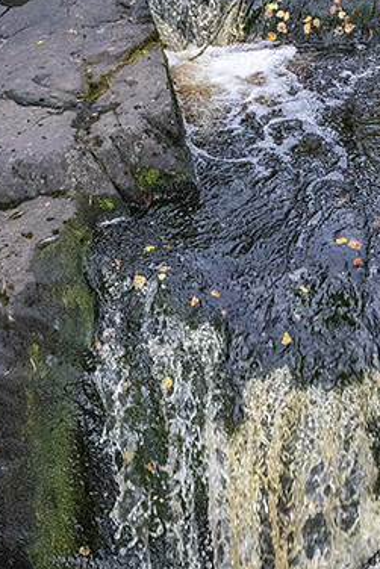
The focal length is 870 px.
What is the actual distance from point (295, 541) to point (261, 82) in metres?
3.40

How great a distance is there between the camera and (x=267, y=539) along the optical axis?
4.18 metres

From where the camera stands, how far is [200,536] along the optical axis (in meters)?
4.33

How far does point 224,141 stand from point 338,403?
6.96ft

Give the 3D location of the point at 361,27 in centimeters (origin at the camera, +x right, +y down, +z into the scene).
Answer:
(131, -195, 677)

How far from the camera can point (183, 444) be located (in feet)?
14.2

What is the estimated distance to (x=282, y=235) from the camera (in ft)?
15.4

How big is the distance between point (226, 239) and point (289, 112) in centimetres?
151

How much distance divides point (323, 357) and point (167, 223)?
1233 millimetres

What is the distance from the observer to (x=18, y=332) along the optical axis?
435 cm

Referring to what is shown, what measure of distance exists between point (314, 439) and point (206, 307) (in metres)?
0.84

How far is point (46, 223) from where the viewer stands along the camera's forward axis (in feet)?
15.1

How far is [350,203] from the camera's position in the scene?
15.8ft

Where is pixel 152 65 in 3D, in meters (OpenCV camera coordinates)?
(-0.22, -1.35, 5.61)

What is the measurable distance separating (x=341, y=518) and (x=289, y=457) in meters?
0.40

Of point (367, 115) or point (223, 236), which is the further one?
point (367, 115)

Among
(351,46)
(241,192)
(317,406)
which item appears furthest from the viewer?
(351,46)

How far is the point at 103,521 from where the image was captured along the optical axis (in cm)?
445

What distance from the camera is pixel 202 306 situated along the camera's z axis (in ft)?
14.3

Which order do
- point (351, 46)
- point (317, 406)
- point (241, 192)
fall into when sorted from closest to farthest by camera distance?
point (317, 406), point (241, 192), point (351, 46)

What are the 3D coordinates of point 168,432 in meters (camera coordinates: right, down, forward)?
(-0.10, 0.74, 4.35)

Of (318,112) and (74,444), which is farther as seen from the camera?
(318,112)

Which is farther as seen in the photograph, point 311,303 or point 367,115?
point 367,115
